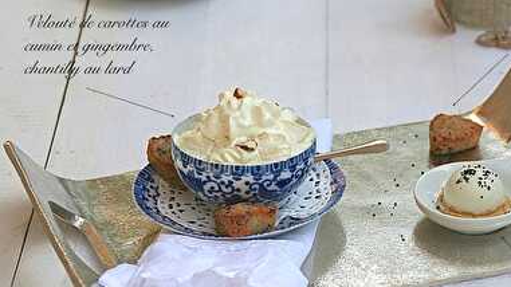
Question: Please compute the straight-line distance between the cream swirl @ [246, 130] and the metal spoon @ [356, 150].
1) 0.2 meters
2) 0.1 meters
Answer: 2) 0.1 meters

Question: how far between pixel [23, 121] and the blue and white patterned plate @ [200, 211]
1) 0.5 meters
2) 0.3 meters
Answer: 2) 0.3 meters

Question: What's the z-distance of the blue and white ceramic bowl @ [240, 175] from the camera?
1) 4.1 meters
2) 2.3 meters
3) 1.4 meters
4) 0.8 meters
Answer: 3) 1.4 meters

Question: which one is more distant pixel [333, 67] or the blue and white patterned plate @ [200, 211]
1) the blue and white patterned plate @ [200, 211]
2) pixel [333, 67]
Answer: 2) pixel [333, 67]

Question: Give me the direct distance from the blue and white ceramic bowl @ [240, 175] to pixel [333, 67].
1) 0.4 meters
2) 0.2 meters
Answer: 1) 0.4 meters

